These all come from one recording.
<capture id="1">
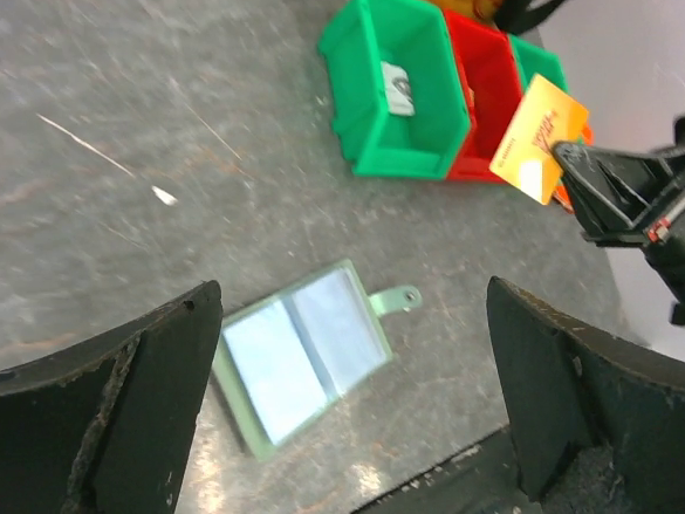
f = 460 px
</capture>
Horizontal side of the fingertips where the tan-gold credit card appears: right
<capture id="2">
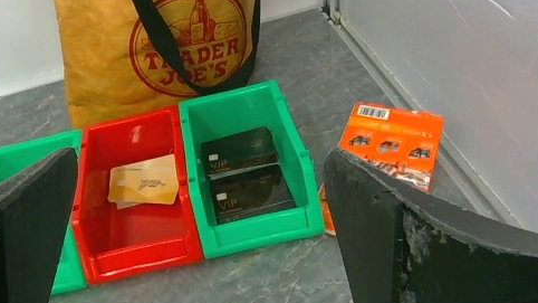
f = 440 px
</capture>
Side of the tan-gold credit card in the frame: left.
